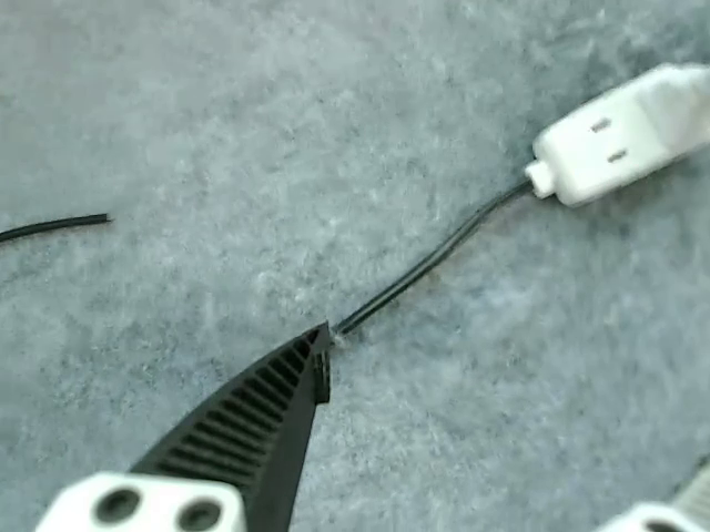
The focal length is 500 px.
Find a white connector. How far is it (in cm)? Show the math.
Location: (647, 122)
Endpoints: (604, 94), (645, 175)
Size in pixels = √((645 − 604)² + (175 − 94)²) = 91 px
Actual size ≈ 3.0 cm
Distance from the camera = focal length × actual size / size in pixels = 500 × 3.0 / 91 = 16.5 cm
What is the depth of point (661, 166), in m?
0.181
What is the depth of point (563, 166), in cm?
16.8
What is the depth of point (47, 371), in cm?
22.0
